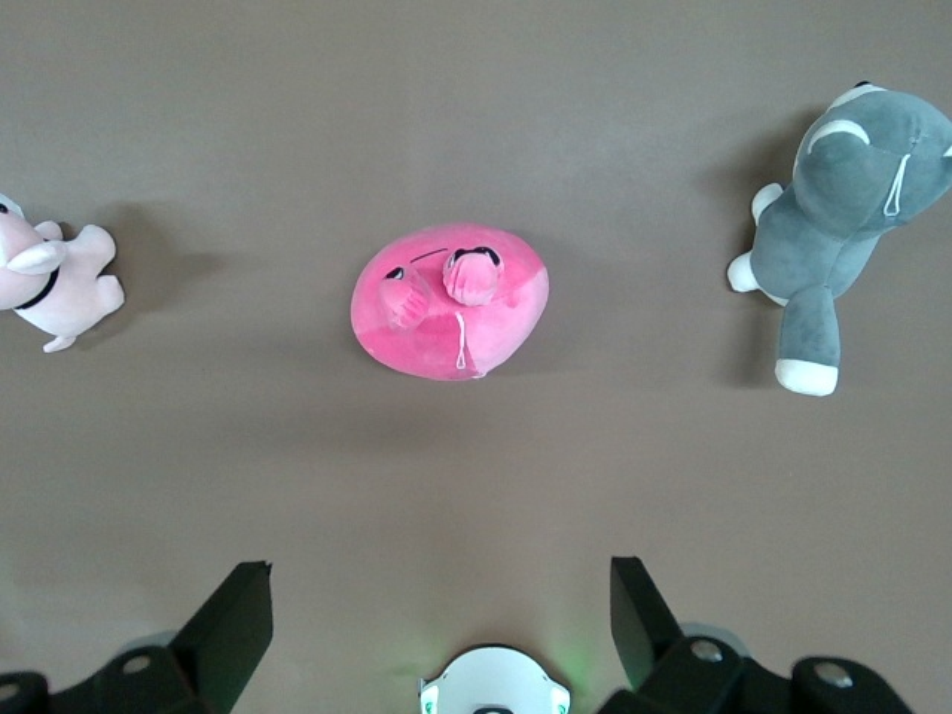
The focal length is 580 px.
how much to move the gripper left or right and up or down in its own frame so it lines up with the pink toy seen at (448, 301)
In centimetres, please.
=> 1.2 centimetres left / 7.1 centimetres up
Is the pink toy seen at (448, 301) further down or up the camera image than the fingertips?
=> up
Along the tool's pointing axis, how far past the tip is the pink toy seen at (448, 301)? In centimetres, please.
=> 32.5 centimetres
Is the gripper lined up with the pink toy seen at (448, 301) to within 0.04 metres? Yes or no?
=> no
